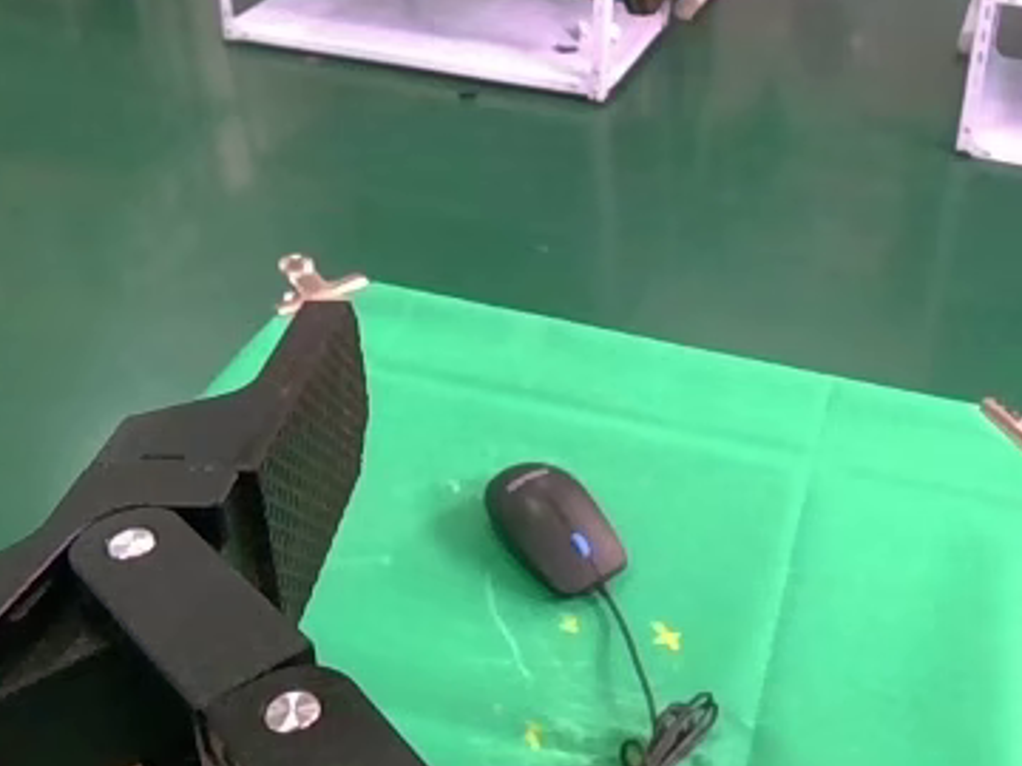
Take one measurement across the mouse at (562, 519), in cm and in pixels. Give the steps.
Physical span ≈ 6.8 cm
Edges: (516, 558), (590, 496)
Span in pixels = sqrt((590 - 516)^2 + (558 - 496)^2) = 97 px
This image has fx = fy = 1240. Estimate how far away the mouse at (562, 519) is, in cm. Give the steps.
Depth = focal length * physical span / span in pixels = 1240 * 6.8 / 97 = 86.9 cm
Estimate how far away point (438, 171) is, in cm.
247.5
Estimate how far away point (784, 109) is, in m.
2.79
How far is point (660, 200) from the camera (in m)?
2.44
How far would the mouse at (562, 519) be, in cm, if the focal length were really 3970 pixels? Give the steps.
Depth = focal length * physical span / span in pixels = 3970 * 6.8 / 97 = 278.3 cm
